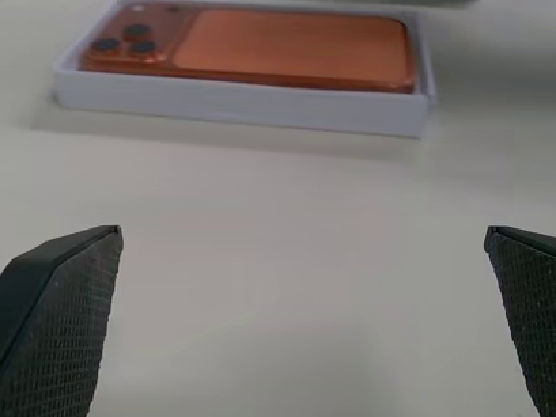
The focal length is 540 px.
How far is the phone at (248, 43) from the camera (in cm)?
26.7
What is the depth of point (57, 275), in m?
0.073
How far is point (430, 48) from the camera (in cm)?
29.6
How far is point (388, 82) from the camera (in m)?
0.234
